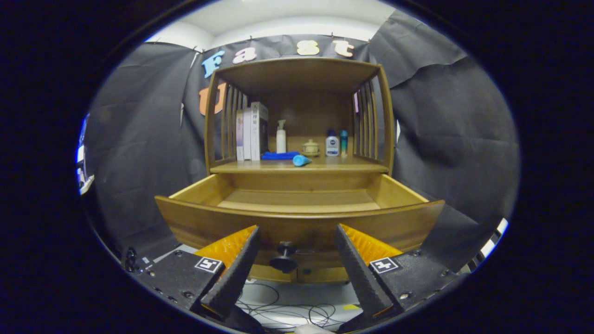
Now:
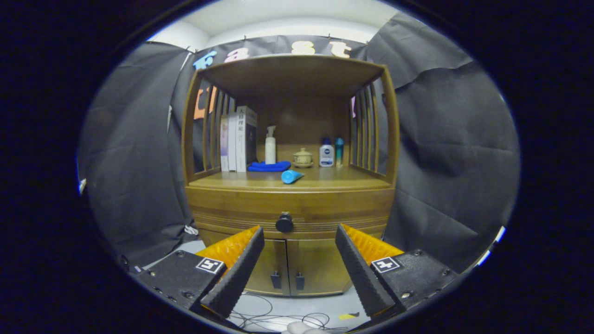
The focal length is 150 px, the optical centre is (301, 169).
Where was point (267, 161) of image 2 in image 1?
[278, 151]
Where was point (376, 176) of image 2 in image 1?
[376, 162]
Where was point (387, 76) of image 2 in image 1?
[383, 75]
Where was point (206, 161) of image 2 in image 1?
[222, 151]
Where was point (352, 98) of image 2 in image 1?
[355, 94]
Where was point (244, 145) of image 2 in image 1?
[258, 137]
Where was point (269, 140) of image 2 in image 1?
[280, 132]
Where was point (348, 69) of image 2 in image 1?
[347, 69]
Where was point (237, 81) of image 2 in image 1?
[250, 80]
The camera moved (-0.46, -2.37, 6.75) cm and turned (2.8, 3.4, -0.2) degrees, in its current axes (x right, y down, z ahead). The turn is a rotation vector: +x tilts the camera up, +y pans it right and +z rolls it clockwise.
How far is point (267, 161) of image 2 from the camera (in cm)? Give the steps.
In image 1: (278, 151)
Lens distortion: small
Corrected for the turn = (278, 151) rotated by (-2.8, -3.4, 0.2) degrees = (269, 158)
Parallax in y = 158 - 161 = -3 px, too small to triangulate
Depth ~ 58.7 cm
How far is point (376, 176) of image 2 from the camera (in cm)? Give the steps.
In image 1: (376, 162)
Lens distortion: too large to triangulate
Depth ~ 39.4 cm
